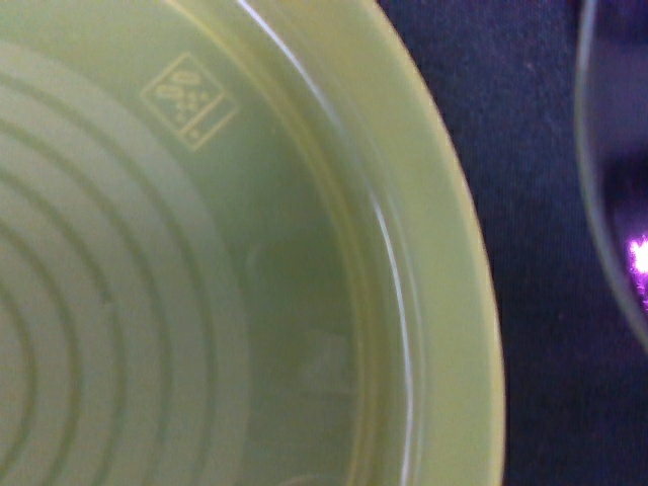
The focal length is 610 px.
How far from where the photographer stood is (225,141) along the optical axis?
10.1cm

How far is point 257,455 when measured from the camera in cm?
9.9

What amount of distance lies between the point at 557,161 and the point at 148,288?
70mm

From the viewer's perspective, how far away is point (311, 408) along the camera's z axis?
0.10 m

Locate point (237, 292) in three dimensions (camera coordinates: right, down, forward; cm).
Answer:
(-1.4, 0.8, 10.0)

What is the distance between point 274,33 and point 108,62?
0.03m

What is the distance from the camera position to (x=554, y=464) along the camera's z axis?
0.10m

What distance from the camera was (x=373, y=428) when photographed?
3.77 inches

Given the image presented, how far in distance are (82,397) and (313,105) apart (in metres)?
0.06

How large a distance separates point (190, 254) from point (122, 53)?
3.5 cm

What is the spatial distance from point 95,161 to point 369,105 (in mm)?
46

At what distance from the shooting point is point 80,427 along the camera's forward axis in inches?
3.91

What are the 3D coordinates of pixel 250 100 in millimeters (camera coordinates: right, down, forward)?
(-12, -23, 101)

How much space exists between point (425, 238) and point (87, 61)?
62 mm

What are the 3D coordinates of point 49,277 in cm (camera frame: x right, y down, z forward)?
(-4.4, 0.5, 10.0)

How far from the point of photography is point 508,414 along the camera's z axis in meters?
0.10

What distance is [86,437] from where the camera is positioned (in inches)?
3.91

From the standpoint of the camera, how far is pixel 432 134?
81mm
